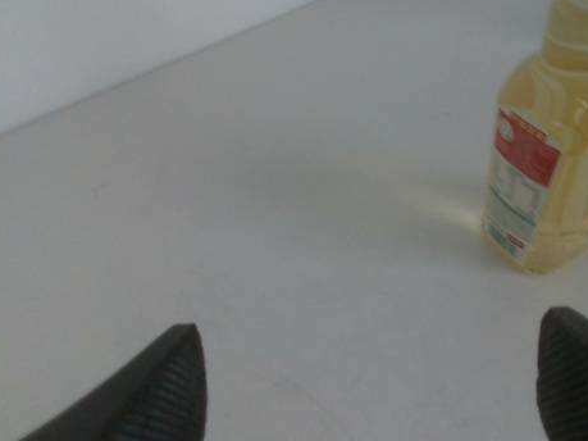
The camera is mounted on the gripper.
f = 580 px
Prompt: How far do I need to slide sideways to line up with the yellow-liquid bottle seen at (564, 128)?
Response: 8.9 cm to the right

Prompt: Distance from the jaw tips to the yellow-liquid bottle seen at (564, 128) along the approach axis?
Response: 15.7 cm

